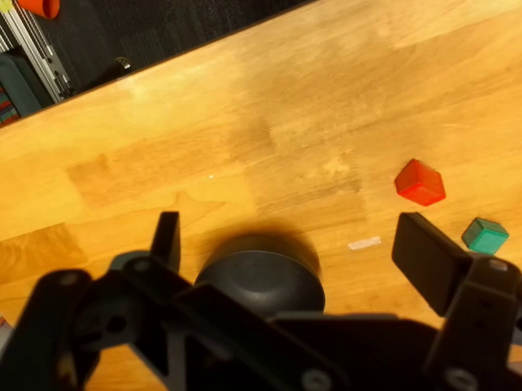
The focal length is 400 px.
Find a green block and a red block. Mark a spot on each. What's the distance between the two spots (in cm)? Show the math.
Green block: pixel (485, 237), depth ≈ 47.3 cm
Red block: pixel (417, 181), depth ≈ 43.3 cm
Offset across the image ≈ 11.9 cm
Depth offset = 47.3 - 43.3 = 4.0 cm
Straight-line distance = √(offset across the image² + depth offset²) = √(11.9² + 4.0²) = 12.6 cm
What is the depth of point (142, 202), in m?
0.536
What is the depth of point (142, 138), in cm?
48.5
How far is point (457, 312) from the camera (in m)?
0.088
